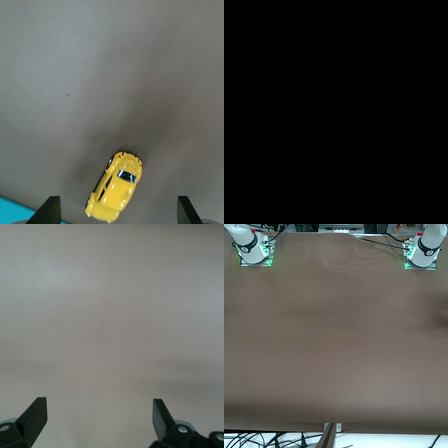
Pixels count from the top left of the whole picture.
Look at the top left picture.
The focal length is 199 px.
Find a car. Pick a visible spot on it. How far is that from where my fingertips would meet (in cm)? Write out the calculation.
Where the fingertips would meet: pixel (119, 199), depth ~ 16.4 cm
Car: pixel (115, 186), depth ~ 25.4 cm
Forward = object depth - fingertip depth = 25.4 - 16.4 = 9.0 cm
Right of the fingertips ~ -1.1 cm
Down from the fingertips ~ 1.7 cm
Distance = sqrt(forward**2 + right**2 + down**2) = sqrt(9.0**2 + (-1.1)**2 + 1.7**2) = 9.2 cm
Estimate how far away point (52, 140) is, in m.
0.254
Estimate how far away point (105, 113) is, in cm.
25.6
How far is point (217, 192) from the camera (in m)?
0.322
